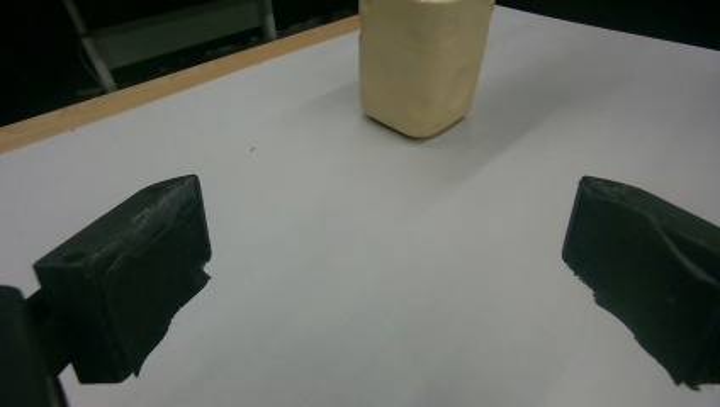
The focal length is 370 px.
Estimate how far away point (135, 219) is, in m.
0.063
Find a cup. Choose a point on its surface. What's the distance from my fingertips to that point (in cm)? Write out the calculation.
Where the fingertips would meet: at (393, 224), depth ≈ 11.2 cm
Cup: at (425, 65), depth ≈ 26.0 cm
Ahead = object depth - fingertip depth = 26.0 - 11.2 = 14.8 cm
Right of the fingertips ≈ 3.7 cm
Down from the fingertips ≈ -10.4 cm
Distance = √(ahead² + right² + down²) = √(14.8² + 3.7² + (-10.4)²) = 18.5 cm
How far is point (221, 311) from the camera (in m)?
0.196
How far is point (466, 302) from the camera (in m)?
0.198
